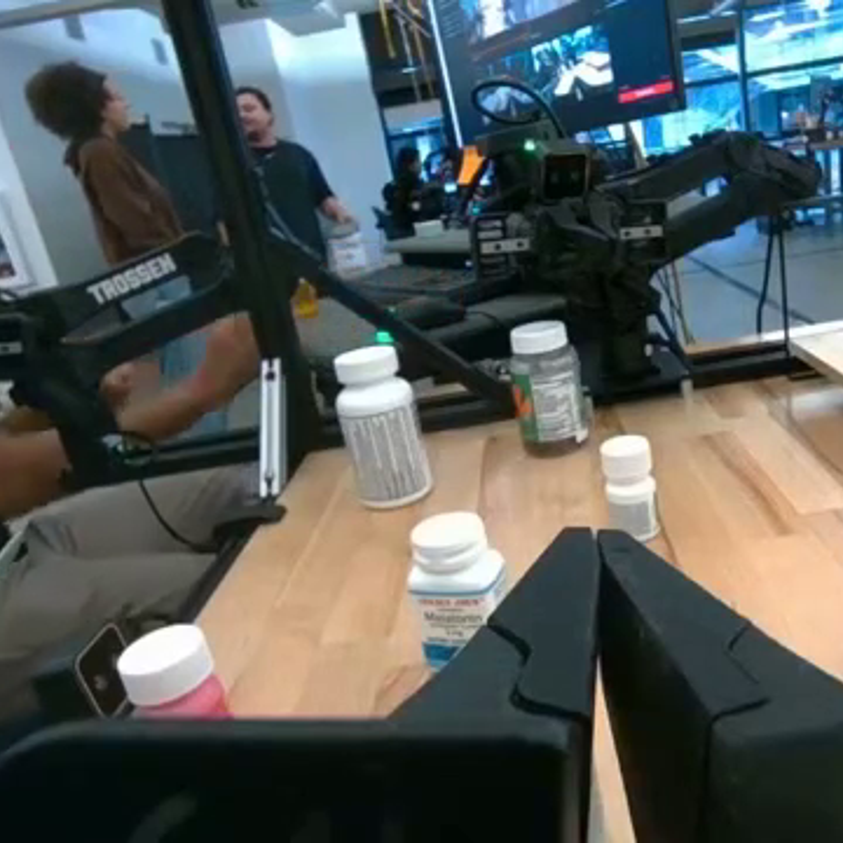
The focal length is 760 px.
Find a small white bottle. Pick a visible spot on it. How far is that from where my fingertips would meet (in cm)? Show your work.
Where the fingertips would meet: pixel (601, 555), depth ≈ 10.9 cm
Small white bottle: pixel (457, 574), depth ≈ 38.9 cm
Forward = object depth − fingertip depth = 38.9 − 10.9 = 28.0 cm
Right of the fingertips ≈ -4.6 cm
Down from the fingertips ≈ 5.7 cm
Distance = √(forward² + right² + down²) = √(28.0² + (-4.6)² + 5.7²) = 28.9 cm
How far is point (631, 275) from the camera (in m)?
0.765
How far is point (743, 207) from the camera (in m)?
0.829
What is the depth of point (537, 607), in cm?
7.9
